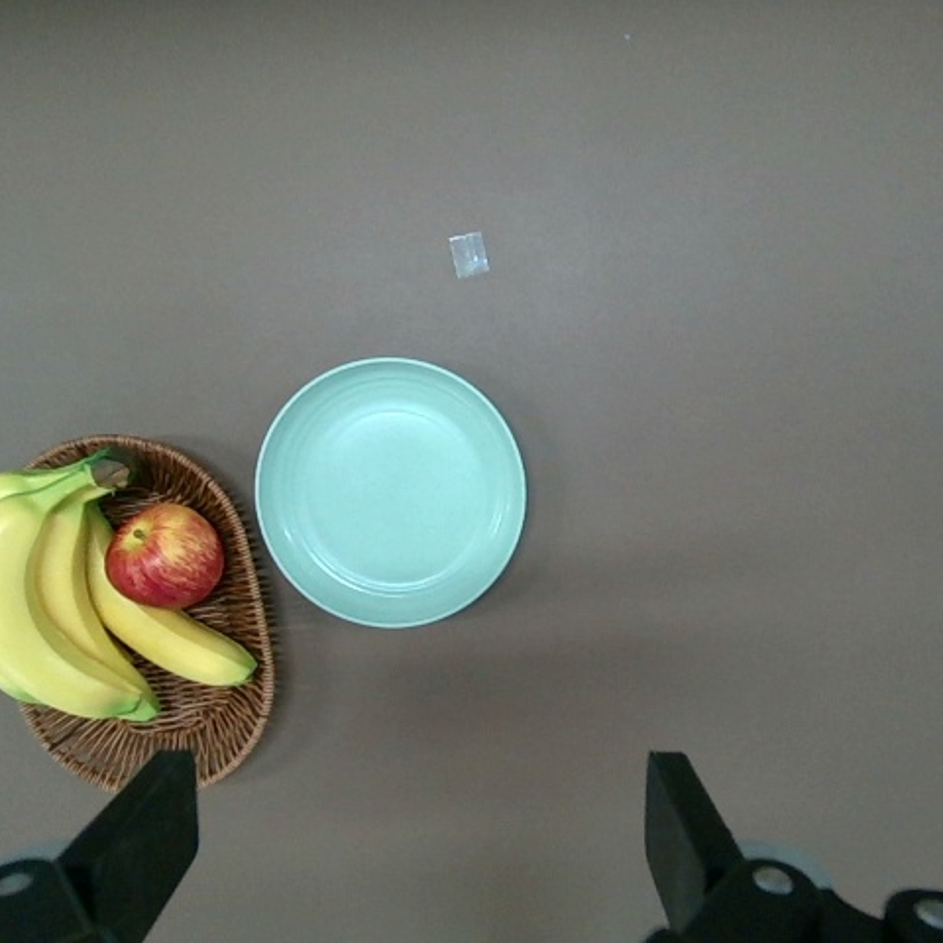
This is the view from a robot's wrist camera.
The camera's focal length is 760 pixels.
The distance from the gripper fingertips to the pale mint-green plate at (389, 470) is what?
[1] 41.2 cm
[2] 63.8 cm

1

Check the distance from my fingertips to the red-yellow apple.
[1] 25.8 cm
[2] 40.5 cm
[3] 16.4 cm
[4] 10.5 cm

2

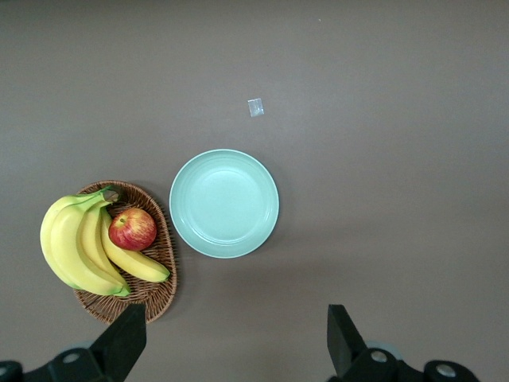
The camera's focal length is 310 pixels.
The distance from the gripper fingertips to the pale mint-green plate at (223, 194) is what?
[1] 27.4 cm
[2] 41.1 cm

2

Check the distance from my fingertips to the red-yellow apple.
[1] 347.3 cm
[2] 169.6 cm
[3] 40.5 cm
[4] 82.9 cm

3

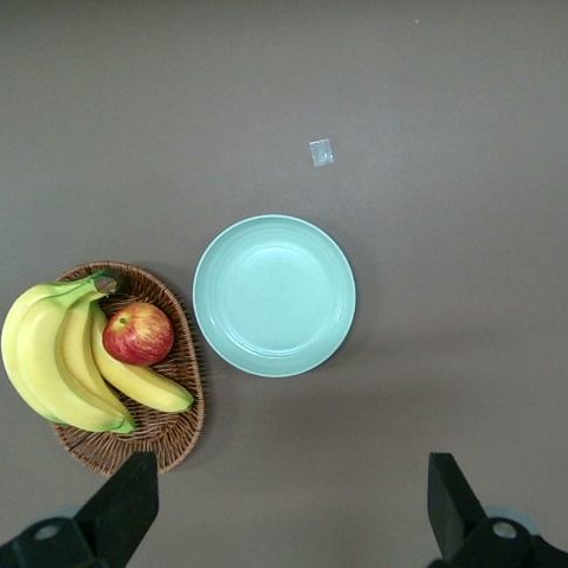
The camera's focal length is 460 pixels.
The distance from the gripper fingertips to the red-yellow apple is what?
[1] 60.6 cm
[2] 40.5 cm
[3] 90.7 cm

2

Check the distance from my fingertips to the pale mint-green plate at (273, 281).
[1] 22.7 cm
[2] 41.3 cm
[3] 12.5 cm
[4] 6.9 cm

2

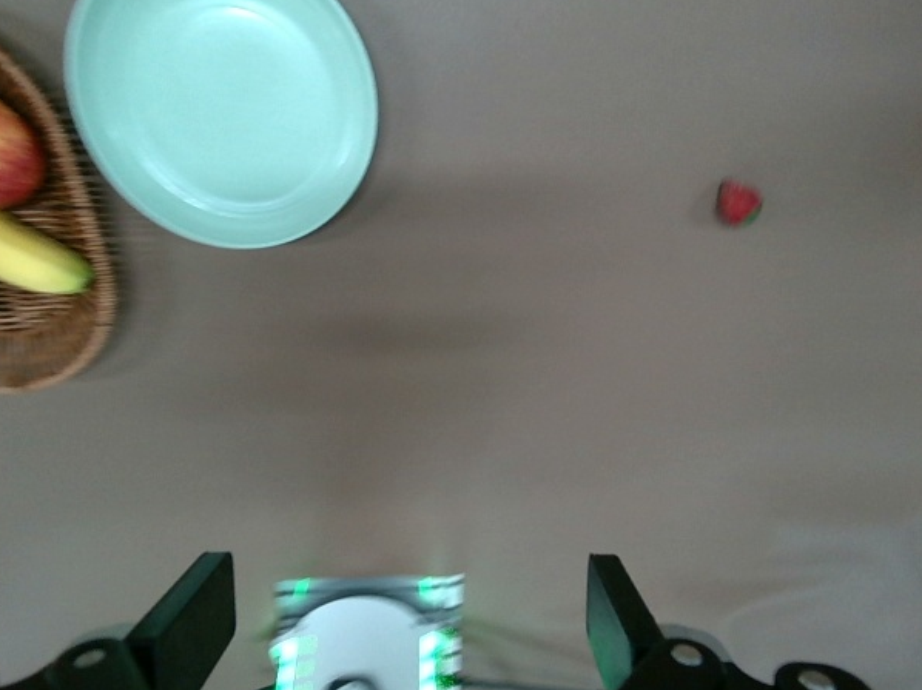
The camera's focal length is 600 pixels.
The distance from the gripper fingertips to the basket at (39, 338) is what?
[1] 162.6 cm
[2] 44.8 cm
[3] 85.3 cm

2

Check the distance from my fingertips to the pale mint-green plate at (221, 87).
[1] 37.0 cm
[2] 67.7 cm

1

